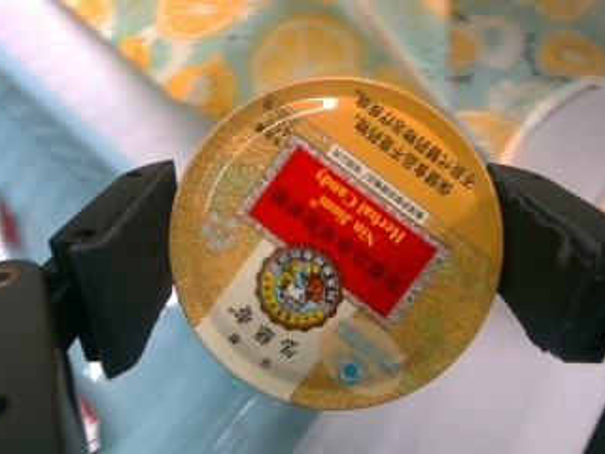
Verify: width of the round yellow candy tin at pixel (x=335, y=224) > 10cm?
No
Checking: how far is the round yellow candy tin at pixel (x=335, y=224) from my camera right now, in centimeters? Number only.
7.8
